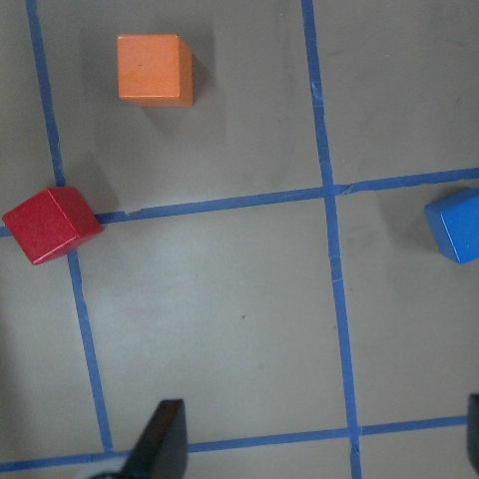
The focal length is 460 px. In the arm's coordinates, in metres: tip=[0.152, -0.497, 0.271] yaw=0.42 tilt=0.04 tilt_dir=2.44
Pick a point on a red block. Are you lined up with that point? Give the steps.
Red block: at (53, 222)
Spot straight below the gripper: (308, 278)
Error right in the picture ~ -0.211 m
Error up in the picture ~ 0.060 m
Picture right, in the arm's axes = (cos(yaw), sin(yaw)) = (cos(0.42), sin(0.42)) = (0.913, 0.408)
Picture up, in the arm's axes = (-sin(yaw), cos(yaw)) = (-0.408, 0.913)
Move = error right * picture right + error up * picture up = -0.211 * (0.913, 0.408) + 0.060 * (-0.408, 0.913) = (-0.217, -0.031) m
Goal = tip + move = (0.152, -0.497) + (-0.217, -0.031) = (-0.065, -0.528) m
Distance to move = sqrt((-0.217)**2 + (-0.031)**2) = 0.219 m
Lined up (within 0.02 m)? 0.219 >= 0.02, so no
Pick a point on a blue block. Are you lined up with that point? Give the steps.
Blue block: at (468, 222)
Spot straight below the gripper: (308, 278)
Error right in the picture ~ 0.131 m
Error up in the picture ~ 0.052 m
Picture right, in the arm's axes = (cos(yaw), sin(yaw)) = (cos(0.42), sin(0.42)) = (0.913, 0.408)
Picture up, in the arm's axes = (-sin(yaw), cos(yaw)) = (-0.408, 0.913)
Move = error right * picture right + error up * picture up = 0.131 * (0.913, 0.408) + 0.052 * (-0.408, 0.913) = (0.098, 0.101) m
Goal = tip + move = (0.152, -0.497) + (0.098, 0.101) = (0.250, -0.396) m
Distance to move = sqrt(0.098**2 + 0.101**2) = 0.141 m
Lined up (within 0.02 m)? 0.141 >= 0.02, so no
